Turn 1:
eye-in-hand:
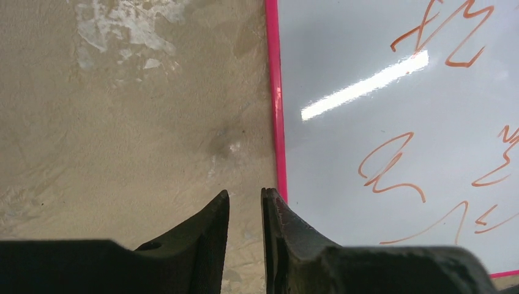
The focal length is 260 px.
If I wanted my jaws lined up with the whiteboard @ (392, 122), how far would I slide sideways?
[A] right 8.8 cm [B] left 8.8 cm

[A] right 8.8 cm

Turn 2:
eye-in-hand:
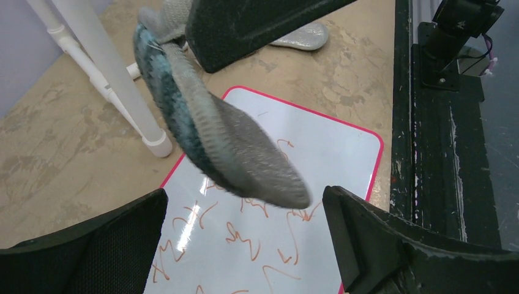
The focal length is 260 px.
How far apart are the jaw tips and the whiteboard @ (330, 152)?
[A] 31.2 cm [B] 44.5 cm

[A] 31.2 cm

